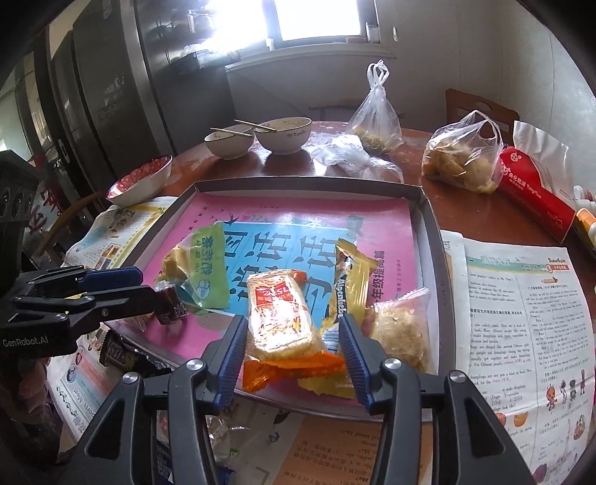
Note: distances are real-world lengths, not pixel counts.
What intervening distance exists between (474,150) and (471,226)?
142mm

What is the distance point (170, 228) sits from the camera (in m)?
0.266

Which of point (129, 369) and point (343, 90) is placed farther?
point (343, 90)

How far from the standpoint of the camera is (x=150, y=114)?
61.2cm

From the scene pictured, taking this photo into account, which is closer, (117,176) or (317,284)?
(317,284)

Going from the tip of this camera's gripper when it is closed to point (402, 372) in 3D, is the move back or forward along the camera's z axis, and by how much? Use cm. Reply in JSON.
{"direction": "back", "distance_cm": 6.0}

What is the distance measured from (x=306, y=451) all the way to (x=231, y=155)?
491 mm

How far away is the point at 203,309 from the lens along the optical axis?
0.187m

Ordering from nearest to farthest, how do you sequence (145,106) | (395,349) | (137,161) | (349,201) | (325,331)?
(395,349) → (325,331) → (349,201) → (145,106) → (137,161)

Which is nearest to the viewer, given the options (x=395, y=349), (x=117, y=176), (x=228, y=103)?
(x=395, y=349)

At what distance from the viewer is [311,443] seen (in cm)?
11.6

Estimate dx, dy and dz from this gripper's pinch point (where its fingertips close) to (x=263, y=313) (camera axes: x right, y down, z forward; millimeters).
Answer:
(-20, -6, 0)

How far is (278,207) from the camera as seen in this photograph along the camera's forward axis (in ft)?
0.889

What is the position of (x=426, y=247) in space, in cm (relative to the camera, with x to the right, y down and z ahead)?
(12.1, -1.2, 18.7)

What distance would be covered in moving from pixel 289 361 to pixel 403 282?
121 millimetres

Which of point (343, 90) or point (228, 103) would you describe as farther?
point (228, 103)

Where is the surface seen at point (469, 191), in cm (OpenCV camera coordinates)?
(27.8, -11.1, 27.5)

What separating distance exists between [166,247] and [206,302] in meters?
0.113

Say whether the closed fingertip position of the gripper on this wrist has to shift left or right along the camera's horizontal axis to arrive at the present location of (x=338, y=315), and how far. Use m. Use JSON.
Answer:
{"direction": "right", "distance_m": 0.025}

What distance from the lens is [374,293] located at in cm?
17.5

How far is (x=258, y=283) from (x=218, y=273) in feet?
0.193

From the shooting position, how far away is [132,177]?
424 millimetres

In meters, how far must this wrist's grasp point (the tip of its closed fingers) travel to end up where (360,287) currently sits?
0.050

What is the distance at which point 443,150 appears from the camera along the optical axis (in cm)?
27.1

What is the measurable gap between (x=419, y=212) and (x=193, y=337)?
9.83 inches

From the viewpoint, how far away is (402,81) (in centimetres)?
79.2

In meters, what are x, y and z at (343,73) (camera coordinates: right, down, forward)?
(0.244, -0.956, 0.856)
